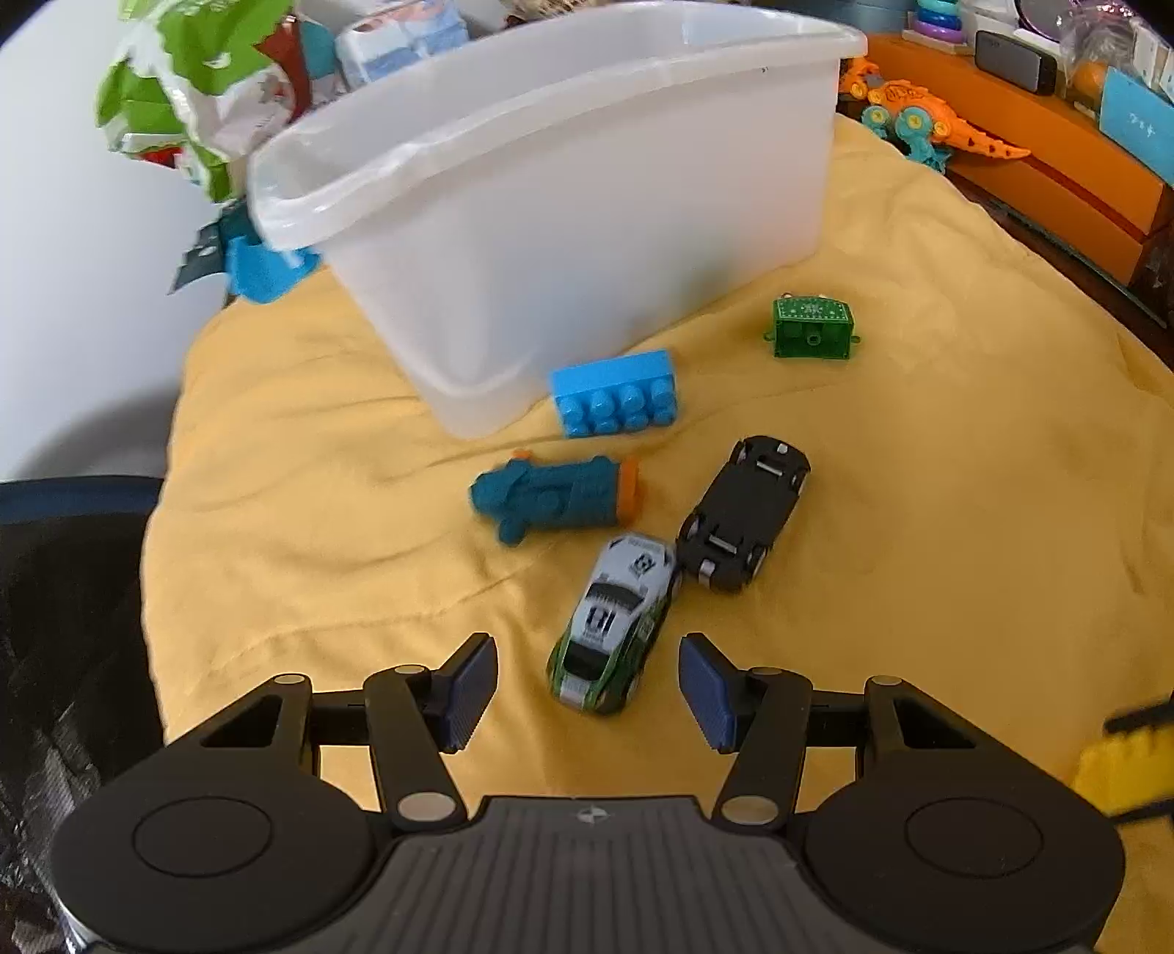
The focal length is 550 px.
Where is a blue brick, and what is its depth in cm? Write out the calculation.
Position in the image: (617, 393)
Edges: (555, 407), (674, 386)
Span in the image = √((674 - 555)² + (407 - 386)²) = 121 px
Actual span ≈ 4.6 cm
Distance from the camera = focal length · actual span / span in the image = 550 · 4.6 / 121 = 20.9 cm
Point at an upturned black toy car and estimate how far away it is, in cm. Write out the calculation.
Position in the image: (742, 514)
Edges: (705, 491), (780, 534)
Span in the image = √((780 - 705)² + (534 - 491)²) = 86 px
Actual span ≈ 3.0 cm
Distance from the camera = focal length · actual span / span in the image = 550 · 3.0 / 86 = 19.2 cm
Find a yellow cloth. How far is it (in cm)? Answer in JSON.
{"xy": [294, 478], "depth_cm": 24.7}
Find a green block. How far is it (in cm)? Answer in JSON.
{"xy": [811, 329], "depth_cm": 21.1}
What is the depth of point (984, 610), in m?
0.153
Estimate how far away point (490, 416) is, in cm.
22.7
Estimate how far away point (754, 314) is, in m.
0.236
